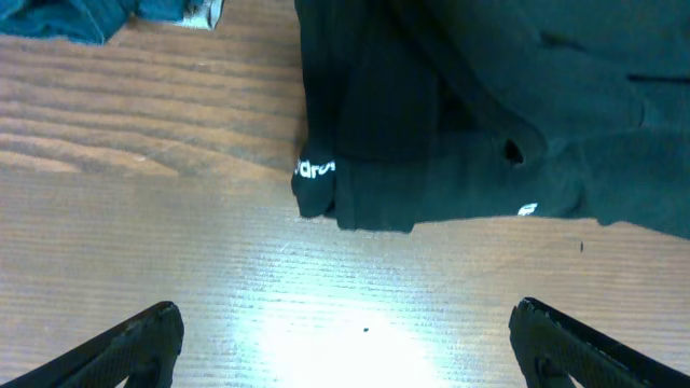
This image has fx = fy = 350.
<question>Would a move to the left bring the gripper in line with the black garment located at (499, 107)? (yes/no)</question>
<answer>No</answer>
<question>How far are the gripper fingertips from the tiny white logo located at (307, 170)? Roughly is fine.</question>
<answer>Around 12 centimeters to the tiny white logo located at (307, 170).</answer>
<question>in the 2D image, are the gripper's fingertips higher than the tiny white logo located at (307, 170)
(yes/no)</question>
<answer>No.</answer>
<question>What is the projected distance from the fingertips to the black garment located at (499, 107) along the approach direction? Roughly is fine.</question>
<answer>Close to 13 centimeters.</answer>
